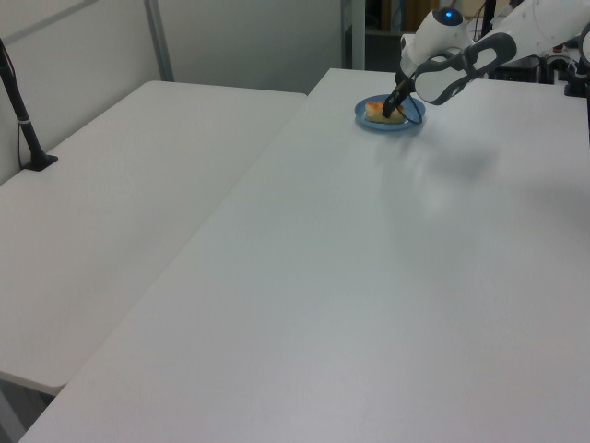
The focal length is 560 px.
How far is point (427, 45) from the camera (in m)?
1.29
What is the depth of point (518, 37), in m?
1.08
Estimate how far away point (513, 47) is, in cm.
108.8
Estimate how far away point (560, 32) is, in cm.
103.2
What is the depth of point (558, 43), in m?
1.07
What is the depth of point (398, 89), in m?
1.45
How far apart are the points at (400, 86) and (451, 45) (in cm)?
19.2
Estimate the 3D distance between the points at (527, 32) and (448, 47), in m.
0.23
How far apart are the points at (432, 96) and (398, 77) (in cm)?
20.5
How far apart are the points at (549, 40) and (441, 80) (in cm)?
23.0
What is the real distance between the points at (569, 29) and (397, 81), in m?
0.48
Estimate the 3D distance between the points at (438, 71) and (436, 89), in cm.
3.8
